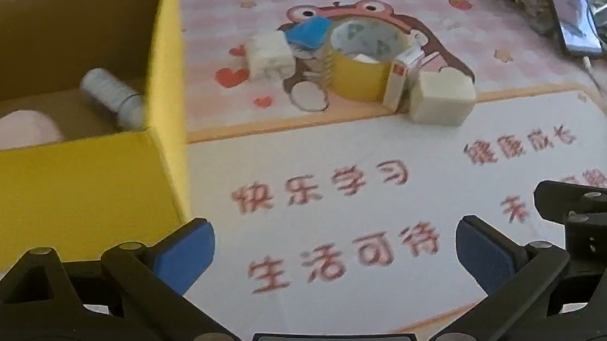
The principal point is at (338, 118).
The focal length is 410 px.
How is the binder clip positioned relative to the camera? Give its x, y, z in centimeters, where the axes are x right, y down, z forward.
(-3.0, -10.1, 45.5)
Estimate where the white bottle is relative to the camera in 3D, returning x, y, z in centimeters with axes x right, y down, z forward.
(-19.5, -2.4, 31.8)
